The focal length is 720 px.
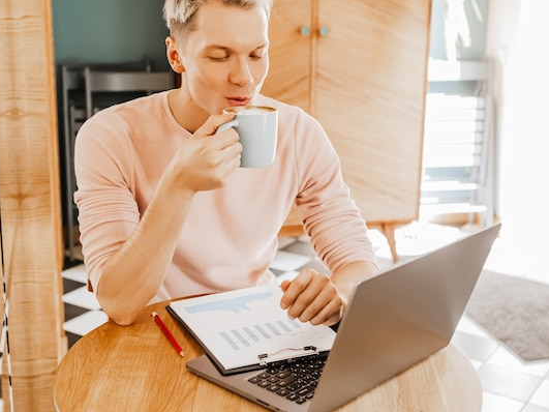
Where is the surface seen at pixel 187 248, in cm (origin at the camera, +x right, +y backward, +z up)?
(-18, -151, -9)

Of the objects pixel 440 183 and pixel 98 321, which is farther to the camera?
pixel 440 183

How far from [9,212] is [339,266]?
3.07ft

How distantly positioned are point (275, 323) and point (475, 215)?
3563 mm

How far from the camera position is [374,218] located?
3.67 meters

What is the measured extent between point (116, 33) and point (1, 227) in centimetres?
235

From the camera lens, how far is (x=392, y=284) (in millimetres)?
889

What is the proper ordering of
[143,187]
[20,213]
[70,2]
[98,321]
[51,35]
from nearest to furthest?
[143,187] < [20,213] < [51,35] < [98,321] < [70,2]

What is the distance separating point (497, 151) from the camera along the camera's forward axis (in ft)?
14.4

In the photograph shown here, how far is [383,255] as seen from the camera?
12.8 feet

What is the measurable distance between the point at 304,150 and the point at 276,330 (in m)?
0.54

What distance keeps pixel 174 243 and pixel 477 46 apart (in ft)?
11.7

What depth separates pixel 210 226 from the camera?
60.3 inches

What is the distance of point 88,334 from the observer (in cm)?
124

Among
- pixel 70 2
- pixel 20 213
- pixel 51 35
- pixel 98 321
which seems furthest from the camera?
pixel 70 2

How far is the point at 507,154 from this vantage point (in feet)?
14.2

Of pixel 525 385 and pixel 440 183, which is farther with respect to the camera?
pixel 440 183

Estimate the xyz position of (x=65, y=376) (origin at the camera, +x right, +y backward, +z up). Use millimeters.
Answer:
(-316, -1099, -257)

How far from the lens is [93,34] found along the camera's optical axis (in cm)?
393

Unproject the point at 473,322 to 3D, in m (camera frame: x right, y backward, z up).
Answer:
(0.84, -3.08, -0.49)

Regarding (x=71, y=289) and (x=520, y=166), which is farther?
(x=520, y=166)

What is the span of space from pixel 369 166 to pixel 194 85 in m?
2.20

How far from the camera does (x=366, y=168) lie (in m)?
3.57
